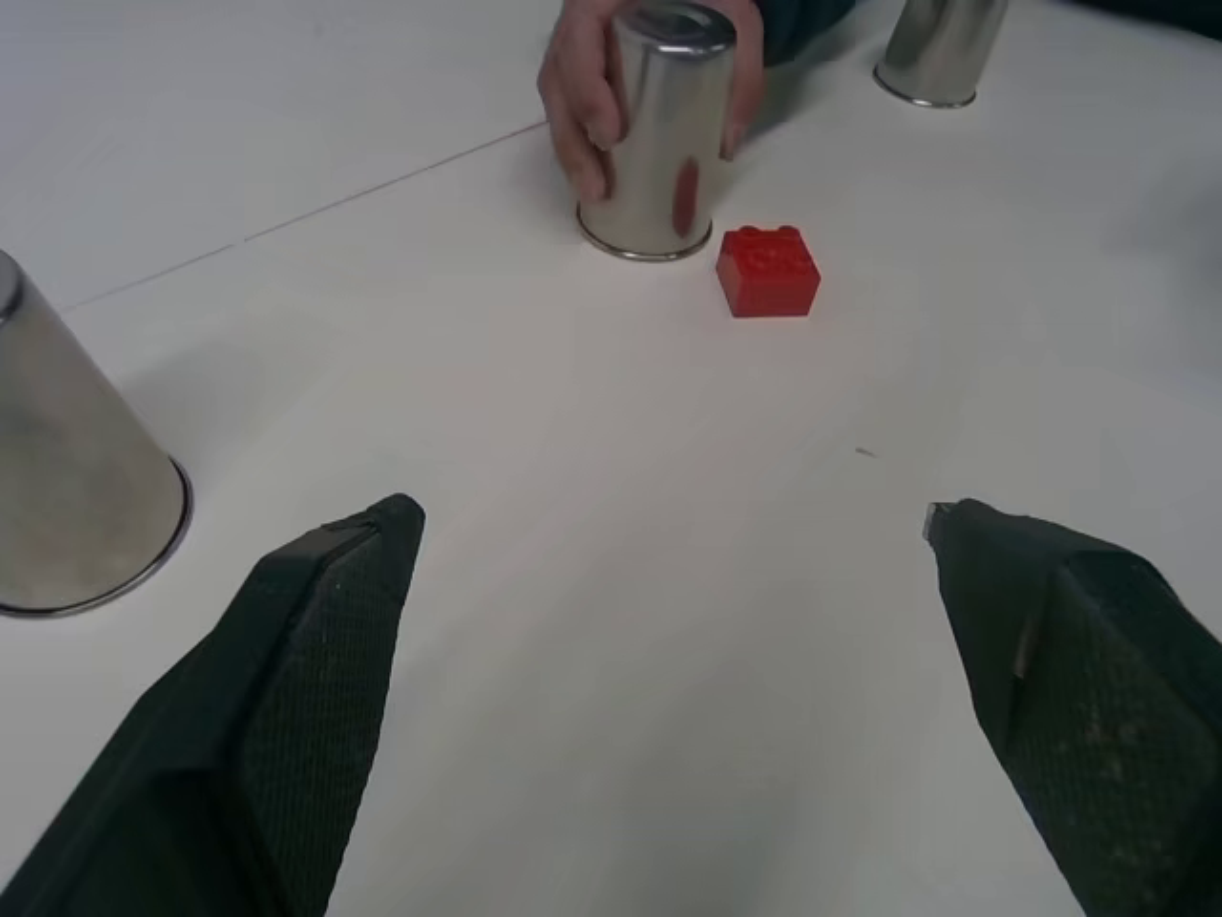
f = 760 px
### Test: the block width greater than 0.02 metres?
Yes

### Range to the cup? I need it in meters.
0.291 metres

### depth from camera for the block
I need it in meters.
0.291 metres

